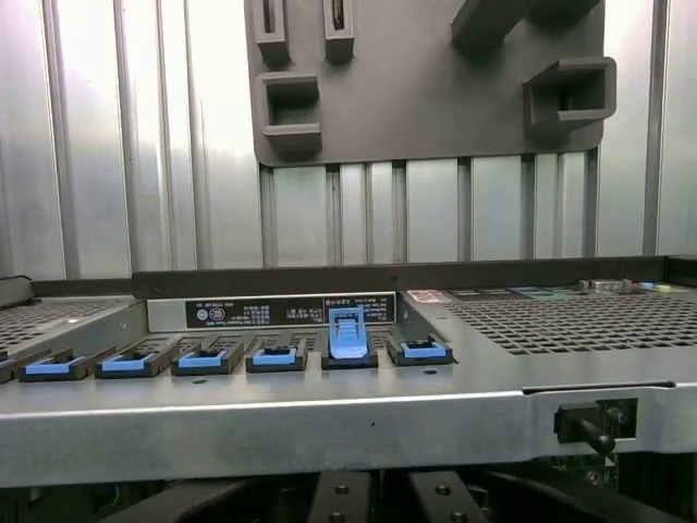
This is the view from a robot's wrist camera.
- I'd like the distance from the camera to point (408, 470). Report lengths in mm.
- 97 mm, roughly.
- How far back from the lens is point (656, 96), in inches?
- Estimated at 10.2 in.
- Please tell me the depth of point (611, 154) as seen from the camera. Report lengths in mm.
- It's roughly 260 mm from the lens.
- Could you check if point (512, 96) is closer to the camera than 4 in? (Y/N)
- N
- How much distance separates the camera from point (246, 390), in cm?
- It's 10.2 cm away.
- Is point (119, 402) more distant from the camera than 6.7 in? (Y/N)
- N
